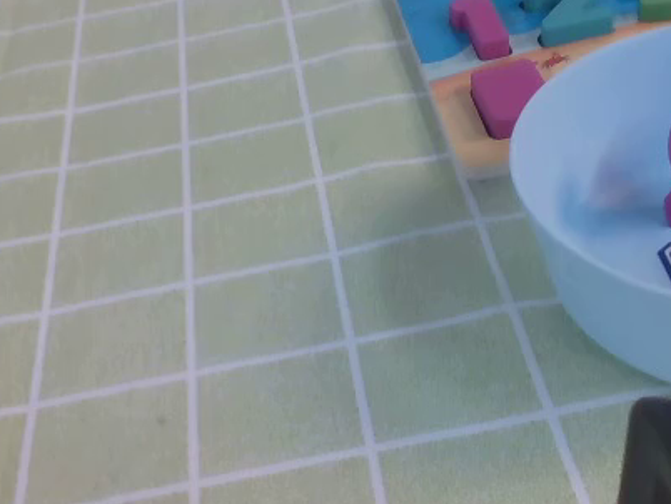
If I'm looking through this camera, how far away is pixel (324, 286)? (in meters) 0.316 m
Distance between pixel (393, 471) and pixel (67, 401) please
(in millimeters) 102 mm
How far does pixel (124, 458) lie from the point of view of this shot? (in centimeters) 28.0 cm
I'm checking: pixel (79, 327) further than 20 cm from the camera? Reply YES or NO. YES
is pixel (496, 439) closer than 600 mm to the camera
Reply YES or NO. YES
